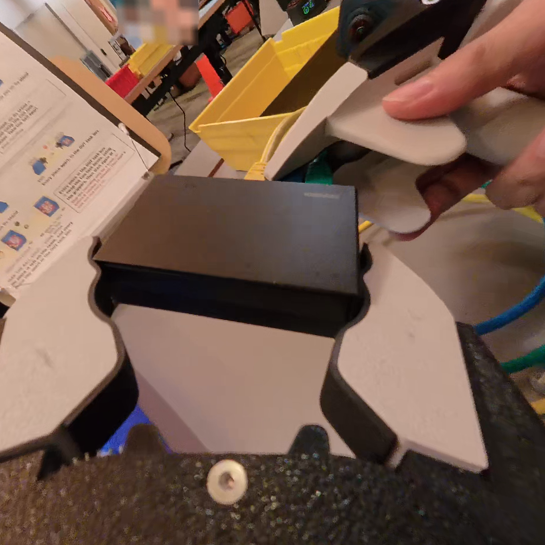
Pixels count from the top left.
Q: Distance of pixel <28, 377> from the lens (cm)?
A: Depth: 6 cm.
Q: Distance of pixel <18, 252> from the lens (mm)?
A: The depth is 403 mm.
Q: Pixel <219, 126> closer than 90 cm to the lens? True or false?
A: True
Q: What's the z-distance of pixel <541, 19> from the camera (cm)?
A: I'd say 12 cm.
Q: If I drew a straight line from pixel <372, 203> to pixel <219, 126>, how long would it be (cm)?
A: Looks like 33 cm.
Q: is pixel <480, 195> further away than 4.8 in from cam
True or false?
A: True
